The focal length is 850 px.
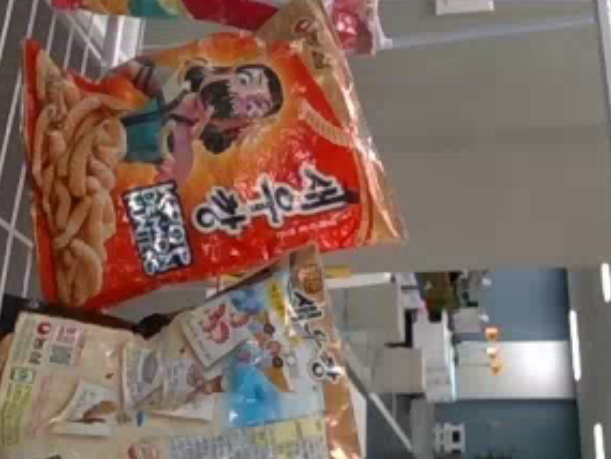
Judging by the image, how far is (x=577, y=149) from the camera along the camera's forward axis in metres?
1.697

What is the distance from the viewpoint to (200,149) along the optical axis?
489 mm

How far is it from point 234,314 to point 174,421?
6.5cm

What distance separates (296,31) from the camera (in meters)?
0.519

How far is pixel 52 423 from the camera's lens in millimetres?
423

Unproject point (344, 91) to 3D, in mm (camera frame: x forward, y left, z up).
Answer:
(516, -23, 85)

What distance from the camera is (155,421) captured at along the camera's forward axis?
1.398 ft

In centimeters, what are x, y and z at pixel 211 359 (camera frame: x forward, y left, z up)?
(44.2, 4.9, -6.8)

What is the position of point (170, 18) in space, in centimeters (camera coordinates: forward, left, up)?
(56.6, 9.1, 14.3)

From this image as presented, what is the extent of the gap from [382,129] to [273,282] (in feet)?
4.255

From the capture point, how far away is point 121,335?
0.468m

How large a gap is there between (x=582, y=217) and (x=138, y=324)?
1.668 metres

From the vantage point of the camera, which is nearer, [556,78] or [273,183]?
[273,183]

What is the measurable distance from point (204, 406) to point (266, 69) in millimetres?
199

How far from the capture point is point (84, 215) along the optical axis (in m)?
0.484

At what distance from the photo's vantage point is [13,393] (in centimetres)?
43.7

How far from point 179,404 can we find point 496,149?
1.393 m

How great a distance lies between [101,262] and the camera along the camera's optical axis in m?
0.486

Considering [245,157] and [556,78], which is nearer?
[245,157]

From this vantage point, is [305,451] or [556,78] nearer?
[305,451]

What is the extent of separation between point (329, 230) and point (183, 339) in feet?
0.374
